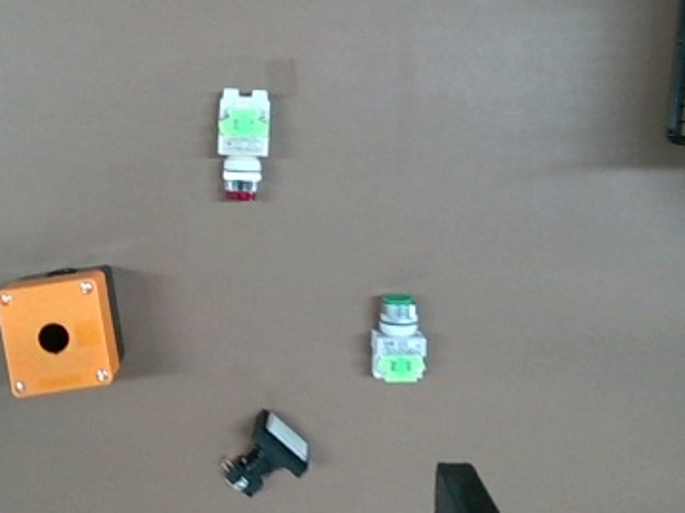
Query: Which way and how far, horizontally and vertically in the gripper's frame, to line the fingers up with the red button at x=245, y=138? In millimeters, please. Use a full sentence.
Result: To line the gripper up with the red button at x=245, y=138 in its own frame, it should move 7 mm to the left and 76 mm up.
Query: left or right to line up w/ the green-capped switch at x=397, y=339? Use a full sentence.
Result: The lateral correction needed for the green-capped switch at x=397, y=339 is to the right.
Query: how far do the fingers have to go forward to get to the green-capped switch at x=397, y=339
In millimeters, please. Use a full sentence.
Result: Counting only the direction the gripper points, the green-capped switch at x=397, y=339 is ahead of the jaw tips by 395 mm.
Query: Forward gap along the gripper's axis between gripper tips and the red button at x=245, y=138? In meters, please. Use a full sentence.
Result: Projected onto the approach axis, the distance from the fingertips to the red button at x=245, y=138 comes to 0.393 m.
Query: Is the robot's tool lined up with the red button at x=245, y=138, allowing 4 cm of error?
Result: no
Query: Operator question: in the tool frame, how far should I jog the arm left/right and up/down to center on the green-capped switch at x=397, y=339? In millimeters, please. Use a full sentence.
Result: The alignment correction needed for the green-capped switch at x=397, y=339 in the gripper's frame is 108 mm to the right and 76 mm down.
